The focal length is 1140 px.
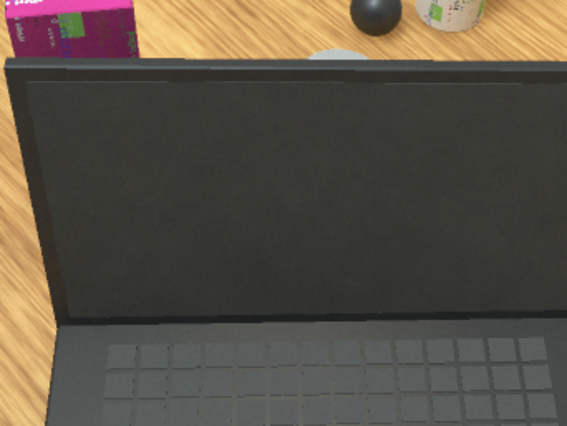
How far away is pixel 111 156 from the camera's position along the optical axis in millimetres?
601

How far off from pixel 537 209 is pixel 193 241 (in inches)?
7.66

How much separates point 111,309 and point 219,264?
7.5 cm

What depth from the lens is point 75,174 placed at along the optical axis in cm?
61.0

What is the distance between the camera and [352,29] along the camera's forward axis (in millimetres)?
869

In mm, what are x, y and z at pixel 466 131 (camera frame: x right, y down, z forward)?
(96, -42, 591)

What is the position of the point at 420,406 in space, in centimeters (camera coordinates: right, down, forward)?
(8.0, 11.4, 67.1)

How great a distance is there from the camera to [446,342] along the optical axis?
0.696m

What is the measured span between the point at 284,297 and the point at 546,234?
0.523 ft

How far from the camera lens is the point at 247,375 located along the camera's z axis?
68.2 cm

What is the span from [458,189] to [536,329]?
13.1 centimetres

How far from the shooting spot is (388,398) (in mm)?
674

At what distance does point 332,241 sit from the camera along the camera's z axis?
65.1 centimetres

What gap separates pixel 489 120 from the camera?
1.922ft
